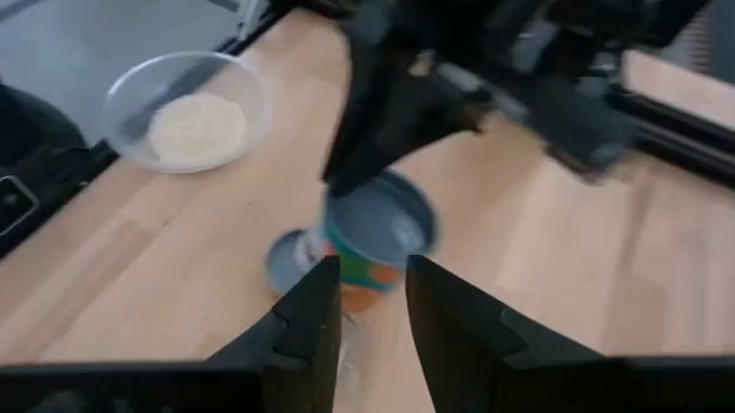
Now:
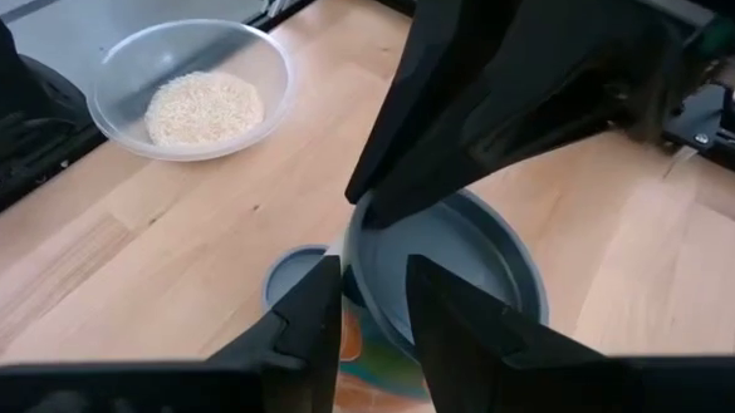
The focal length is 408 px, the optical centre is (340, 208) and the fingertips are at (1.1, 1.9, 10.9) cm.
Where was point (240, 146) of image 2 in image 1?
[231, 156]
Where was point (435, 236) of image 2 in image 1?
[380, 207]
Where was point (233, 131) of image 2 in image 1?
[224, 143]
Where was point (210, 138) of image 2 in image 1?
[206, 151]
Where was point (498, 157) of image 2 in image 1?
[405, 147]
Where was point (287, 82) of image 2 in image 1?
[262, 98]
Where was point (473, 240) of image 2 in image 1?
[405, 204]
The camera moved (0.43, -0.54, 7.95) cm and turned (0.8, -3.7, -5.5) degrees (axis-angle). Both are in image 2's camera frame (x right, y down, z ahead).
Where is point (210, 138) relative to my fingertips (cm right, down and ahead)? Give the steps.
Same point in image 1: (206, 151)
Lens distortion: small
Corrected for the turn = (206, 151) rotated by (-0.8, 3.7, 5.5) degrees = (240, 147)
Disparity in x = 240 - 210 = 30 px
Pixels from centre = 240 - 340 = -100 px
Depth = (focal length · move right - pixels from centre · move ahead) / disparity = (408 · 0.43 - (-100) · 7.95) / 30 = (175.44 - (-795)) / 30 = 970.44 / 30 = 32.3 cm
Right of the camera = (x - centre x) · depth / focal length = (210 - 340) · 32.3 / 408 = -10.3 cm
Down from the camera = (y - centre y) · depth / focal length = (138 - 208) · 32.3 / 408 = -5.5 cm
Offset = (right, down, depth) - fingertips = (-10.3, -5.5, 32.3) - (1.1, 1.9, 10.9) = (-11.4, -7.4, 21.4) cm
Would the fingertips close on that exact spot? no
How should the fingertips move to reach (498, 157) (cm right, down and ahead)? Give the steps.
Same point in image 1: (405, 147)
Lens distortion: small
Corrected for the turn = (405, 147) rotated by (-0.8, 3.7, 5.5) degrees = (438, 160)
Disparity in x = 438 - 498 = -60 px
Pixels from centre = 438 - 340 = 98 px
Depth = (focal length · move right - pixels from centre · move ahead) / disparity = (408 · 0.43 - 98 · 7.95) / (-60) = (175.44 - 779.1) / (-60) = -603.66 / (-60) = 10.1 cm
Right of the camera = (x - centre x) · depth / focal length = (498 - 340) · 10.1 / 408 = 3.9 cm
Down from the camera = (y - centre y) · depth / focal length = (157 - 208) · 10.1 / 408 = -1.3 cm
Offset = (right, down, depth) - fingertips = (3.9, -1.3, 10.1) - (1.1, 1.9, 10.9) = (2.8, -3.2, -0.8) cm
Would the fingertips close on that exact spot? no
